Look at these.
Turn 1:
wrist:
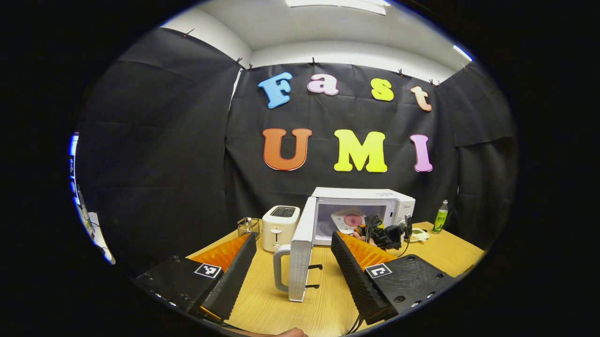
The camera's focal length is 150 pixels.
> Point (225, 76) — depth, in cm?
It's 85.1cm away.
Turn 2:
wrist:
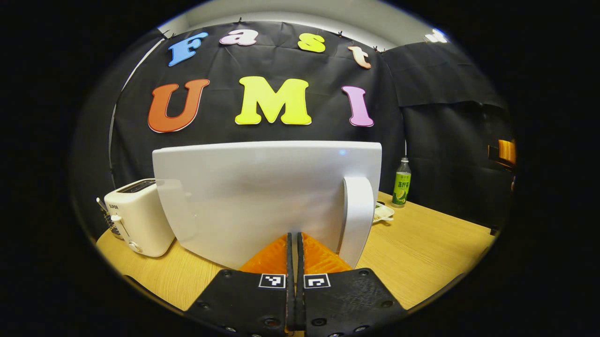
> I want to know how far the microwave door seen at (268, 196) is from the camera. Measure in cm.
The microwave door seen at (268, 196) sits about 13.1cm away.
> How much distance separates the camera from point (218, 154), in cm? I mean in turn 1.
It's 90.8cm away.
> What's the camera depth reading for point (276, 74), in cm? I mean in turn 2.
Roughly 60.8cm from the viewpoint.
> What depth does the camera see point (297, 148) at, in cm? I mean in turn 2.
12.4cm.
